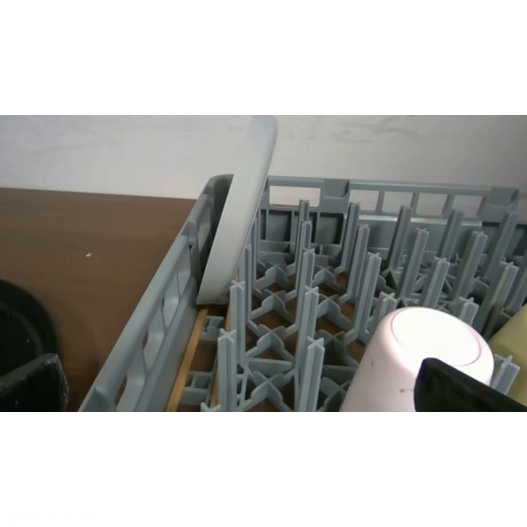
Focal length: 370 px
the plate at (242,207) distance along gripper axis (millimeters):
163
